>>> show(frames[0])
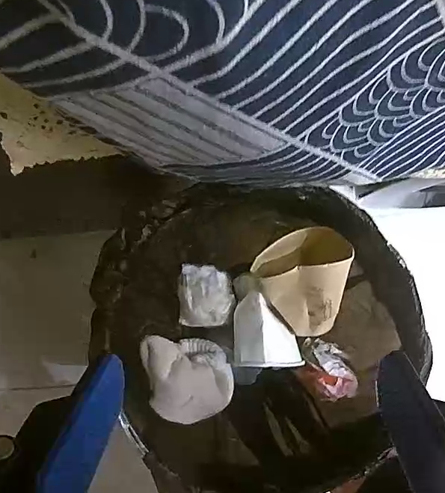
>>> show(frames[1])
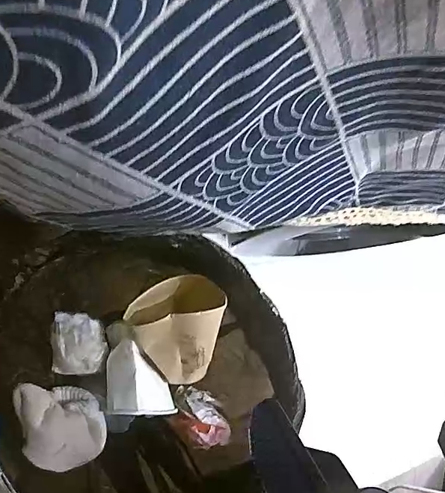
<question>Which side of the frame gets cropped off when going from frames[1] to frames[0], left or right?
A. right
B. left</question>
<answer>A</answer>
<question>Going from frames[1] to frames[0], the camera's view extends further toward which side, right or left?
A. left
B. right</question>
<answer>A</answer>
